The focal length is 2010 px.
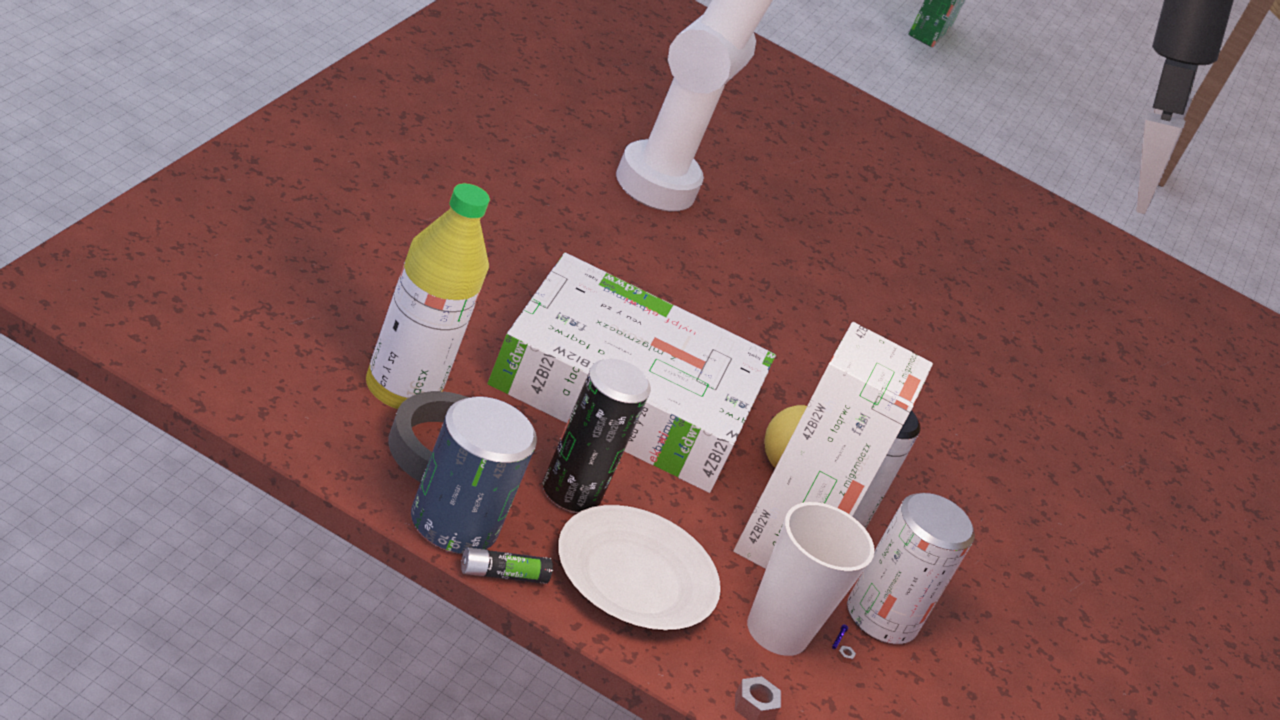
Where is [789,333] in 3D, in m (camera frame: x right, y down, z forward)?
(0.151, -0.027, 2.028)

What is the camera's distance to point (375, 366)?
172.0cm

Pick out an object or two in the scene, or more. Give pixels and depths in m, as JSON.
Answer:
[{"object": "can", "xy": [473, 474], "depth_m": 1.555}, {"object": "bottle", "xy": [432, 302], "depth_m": 1.658}]

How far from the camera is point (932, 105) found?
407.0cm

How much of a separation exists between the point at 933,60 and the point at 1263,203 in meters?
0.761

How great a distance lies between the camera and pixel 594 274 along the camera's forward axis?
6.167 ft

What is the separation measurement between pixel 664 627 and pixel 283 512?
1027 millimetres

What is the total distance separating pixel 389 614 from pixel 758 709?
0.959m

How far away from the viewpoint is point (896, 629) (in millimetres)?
1690

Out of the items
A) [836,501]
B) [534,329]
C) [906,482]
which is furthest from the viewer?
[906,482]

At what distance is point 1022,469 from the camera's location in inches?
78.02

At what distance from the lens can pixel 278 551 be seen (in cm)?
245.7

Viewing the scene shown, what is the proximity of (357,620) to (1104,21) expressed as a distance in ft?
9.702

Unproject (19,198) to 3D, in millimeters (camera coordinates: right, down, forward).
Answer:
(-870, -226, 2820)

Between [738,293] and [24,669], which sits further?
[24,669]

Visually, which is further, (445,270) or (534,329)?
(534,329)

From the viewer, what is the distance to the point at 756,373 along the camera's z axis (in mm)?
1844

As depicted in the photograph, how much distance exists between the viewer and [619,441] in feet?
5.418
